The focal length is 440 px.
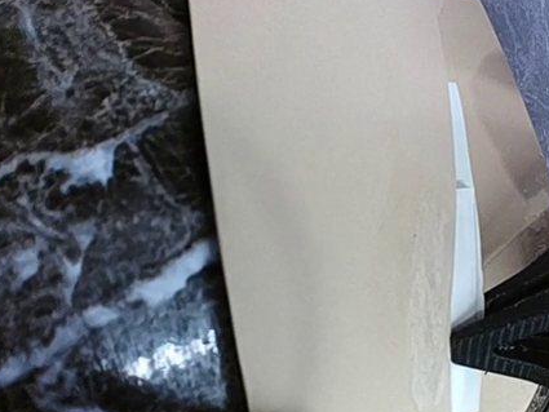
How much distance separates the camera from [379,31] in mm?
117

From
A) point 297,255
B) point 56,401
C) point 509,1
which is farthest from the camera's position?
point 509,1

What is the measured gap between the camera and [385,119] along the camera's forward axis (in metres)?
0.117

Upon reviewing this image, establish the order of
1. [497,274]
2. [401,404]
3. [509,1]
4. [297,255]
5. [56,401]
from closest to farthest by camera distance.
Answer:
[56,401]
[297,255]
[401,404]
[497,274]
[509,1]

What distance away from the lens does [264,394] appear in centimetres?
9.1

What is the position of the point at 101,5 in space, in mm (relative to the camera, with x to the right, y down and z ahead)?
(-30, -35, 68)

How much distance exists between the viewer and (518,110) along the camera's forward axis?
189 mm

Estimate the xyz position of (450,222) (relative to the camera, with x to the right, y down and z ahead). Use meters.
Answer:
(0.058, 0.005, 0.138)

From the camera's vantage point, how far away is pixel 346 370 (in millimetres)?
107

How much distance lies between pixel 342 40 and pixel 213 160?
0.050 metres

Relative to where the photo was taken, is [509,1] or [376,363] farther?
[509,1]

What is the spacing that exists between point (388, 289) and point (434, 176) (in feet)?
0.133

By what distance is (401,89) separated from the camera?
12.2cm

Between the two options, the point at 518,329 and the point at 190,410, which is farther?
the point at 518,329

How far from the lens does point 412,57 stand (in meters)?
0.127

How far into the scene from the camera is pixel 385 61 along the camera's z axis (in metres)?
0.118

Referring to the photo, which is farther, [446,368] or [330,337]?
[446,368]

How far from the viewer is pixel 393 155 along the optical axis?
0.119 m

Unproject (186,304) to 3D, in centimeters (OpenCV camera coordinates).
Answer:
(-1.7, 1.8, 8.1)

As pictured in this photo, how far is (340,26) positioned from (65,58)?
69 millimetres

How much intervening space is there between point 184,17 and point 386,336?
0.096m

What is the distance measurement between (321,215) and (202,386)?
0.151 ft
